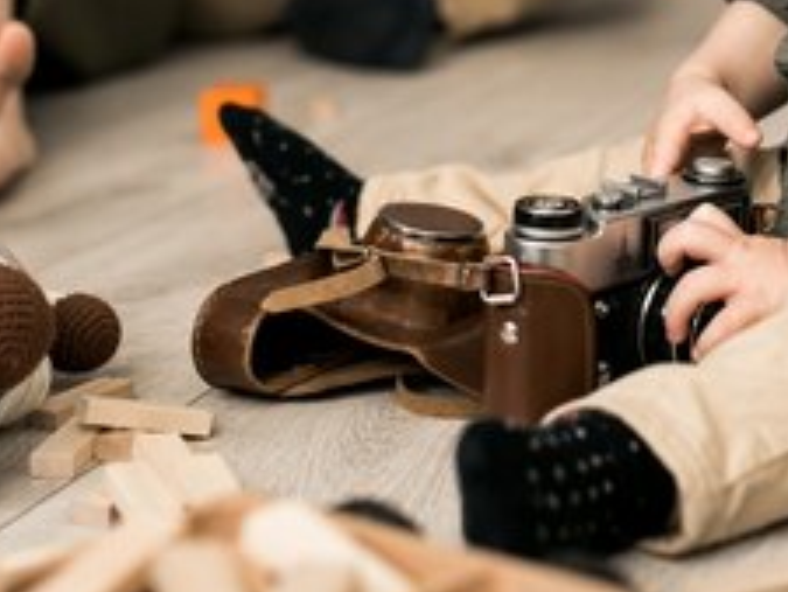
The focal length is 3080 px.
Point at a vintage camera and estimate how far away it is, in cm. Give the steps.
Location: (625, 253)
Edge pixels: (593, 348), (709, 155)
Span in pixels = sqrt((709 - 593)**2 + (348 - 155)**2) = 225 px
Physical span ~ 10.9 cm
Distance from the camera = focal length * physical span / span in pixels = 3080 * 10.9 / 225 = 149.2 cm
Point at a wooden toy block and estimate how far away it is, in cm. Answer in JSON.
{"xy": [768, 590], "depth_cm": 126.4}
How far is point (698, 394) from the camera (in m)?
1.333
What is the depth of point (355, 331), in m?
1.505
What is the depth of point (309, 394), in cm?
152.9
